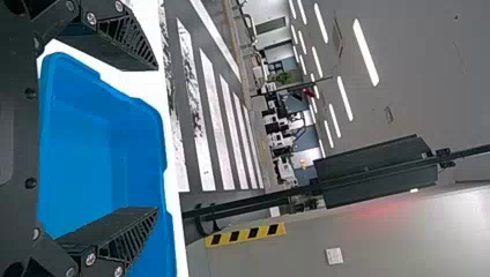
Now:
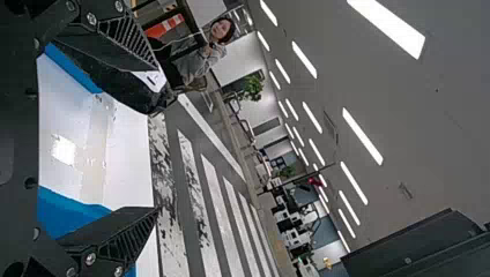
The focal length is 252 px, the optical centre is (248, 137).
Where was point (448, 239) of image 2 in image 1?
[403, 158]
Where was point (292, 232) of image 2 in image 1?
[278, 135]
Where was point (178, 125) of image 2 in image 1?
[178, 13]
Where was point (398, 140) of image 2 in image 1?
[399, 64]
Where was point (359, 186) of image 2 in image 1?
[349, 102]
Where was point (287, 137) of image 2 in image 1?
[290, 41]
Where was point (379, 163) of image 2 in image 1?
[374, 84]
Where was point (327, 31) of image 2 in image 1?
out of view
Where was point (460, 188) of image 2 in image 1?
[436, 119]
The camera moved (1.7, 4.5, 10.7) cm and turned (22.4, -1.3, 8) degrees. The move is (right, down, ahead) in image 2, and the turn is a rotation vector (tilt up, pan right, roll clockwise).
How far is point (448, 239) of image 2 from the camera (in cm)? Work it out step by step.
In image 1: (403, 158)
Lens distortion: small
With the camera's turn undone = (403, 158) rotated by (-22.4, 1.3, -8) degrees = (436, 241)
Shift in x = 436 - 448 = -12 px
Pixels from centre = 436 - 248 = 188 px
Depth = (focal length * move right - pixels from centre * move ahead) / shift = (252 * 1.7 - 188 * 10.7) / (-12) = (428.4 - 2011.6) / (-12) = -1583.2 / (-12) = 131.9 cm
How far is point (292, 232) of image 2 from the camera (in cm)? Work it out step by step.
In image 1: (278, 135)
Lens distortion: small
With the camera's turn undone = (278, 135) rotated by (-22.4, 1.3, -8) degrees = (293, 233)
Shift in x = 293 - 292 = 1 px, too small to triangulate
Estimated depth ≈ 887.2 cm
